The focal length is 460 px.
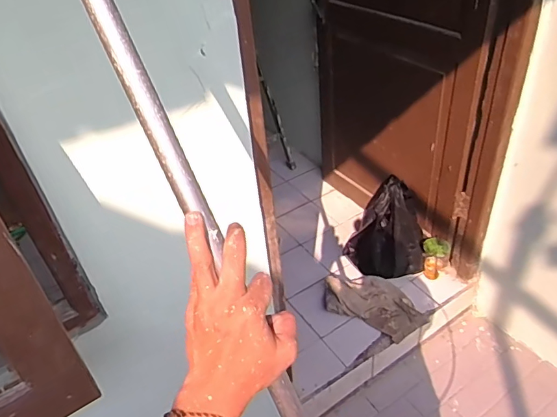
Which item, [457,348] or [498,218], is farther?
[457,348]

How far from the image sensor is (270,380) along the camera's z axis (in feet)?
1.27

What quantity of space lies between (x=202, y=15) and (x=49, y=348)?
0.49m

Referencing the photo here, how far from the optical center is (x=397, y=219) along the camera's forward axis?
1.61m

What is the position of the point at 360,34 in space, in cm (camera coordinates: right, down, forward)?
(29.7, -62.7, 163.8)

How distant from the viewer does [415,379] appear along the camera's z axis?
1.60 meters

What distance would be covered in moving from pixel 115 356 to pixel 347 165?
1262 mm

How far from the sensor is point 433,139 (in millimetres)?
1535

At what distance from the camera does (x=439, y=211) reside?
1662 millimetres

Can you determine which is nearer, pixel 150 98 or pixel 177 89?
pixel 150 98

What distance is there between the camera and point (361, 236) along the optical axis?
172.0cm

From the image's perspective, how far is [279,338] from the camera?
0.39 metres

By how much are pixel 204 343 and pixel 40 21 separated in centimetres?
43.8

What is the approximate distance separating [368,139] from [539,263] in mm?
780

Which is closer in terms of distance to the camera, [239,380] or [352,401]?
[239,380]

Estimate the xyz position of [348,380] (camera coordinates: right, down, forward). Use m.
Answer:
(0.244, 0.593, 1.569)

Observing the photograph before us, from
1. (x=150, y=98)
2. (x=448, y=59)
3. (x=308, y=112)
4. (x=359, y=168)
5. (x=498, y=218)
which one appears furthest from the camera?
(x=308, y=112)

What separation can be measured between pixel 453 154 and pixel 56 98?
1247 mm

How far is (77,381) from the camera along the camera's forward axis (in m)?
0.62

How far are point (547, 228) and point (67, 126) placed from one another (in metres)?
1.39

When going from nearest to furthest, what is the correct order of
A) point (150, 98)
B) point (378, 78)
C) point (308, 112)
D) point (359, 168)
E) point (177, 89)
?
1. point (150, 98)
2. point (177, 89)
3. point (378, 78)
4. point (359, 168)
5. point (308, 112)

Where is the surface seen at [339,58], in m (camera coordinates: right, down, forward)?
(0.240, -0.589, 1.790)

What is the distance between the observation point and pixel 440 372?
5.335 ft
